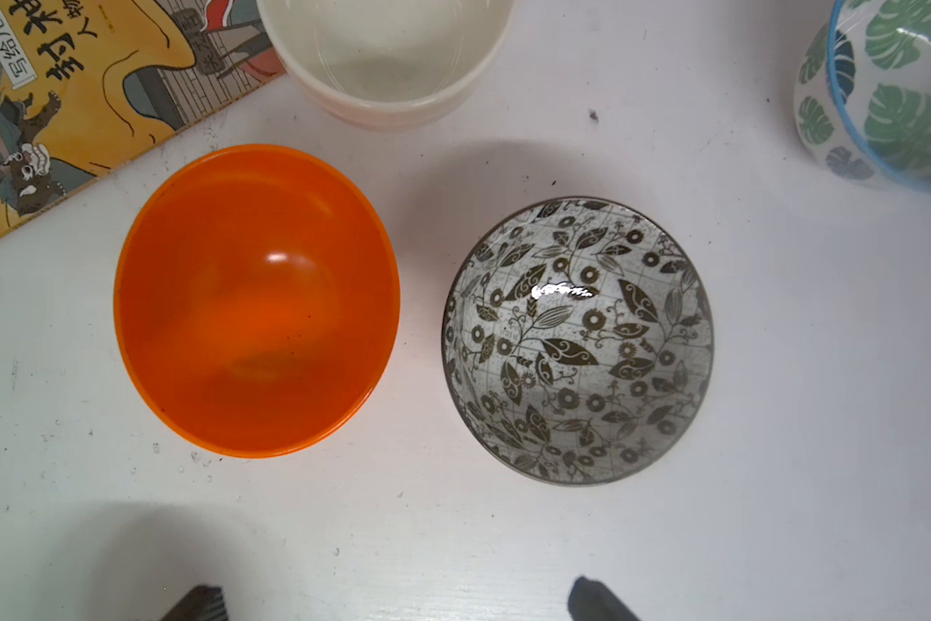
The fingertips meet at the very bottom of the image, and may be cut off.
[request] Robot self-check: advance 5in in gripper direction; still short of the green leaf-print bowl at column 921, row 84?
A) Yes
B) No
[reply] A) Yes
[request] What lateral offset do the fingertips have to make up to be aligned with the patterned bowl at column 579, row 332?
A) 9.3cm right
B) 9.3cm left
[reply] A) 9.3cm right
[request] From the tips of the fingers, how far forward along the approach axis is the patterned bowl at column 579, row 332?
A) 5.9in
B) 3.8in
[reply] A) 5.9in
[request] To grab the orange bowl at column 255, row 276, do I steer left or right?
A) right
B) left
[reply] B) left
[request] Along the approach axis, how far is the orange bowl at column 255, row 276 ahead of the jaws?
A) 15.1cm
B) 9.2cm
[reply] A) 15.1cm
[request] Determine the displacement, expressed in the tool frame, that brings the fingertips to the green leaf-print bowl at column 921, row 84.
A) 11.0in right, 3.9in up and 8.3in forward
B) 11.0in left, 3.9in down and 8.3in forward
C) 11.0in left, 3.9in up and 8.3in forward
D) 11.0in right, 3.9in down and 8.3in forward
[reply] A) 11.0in right, 3.9in up and 8.3in forward
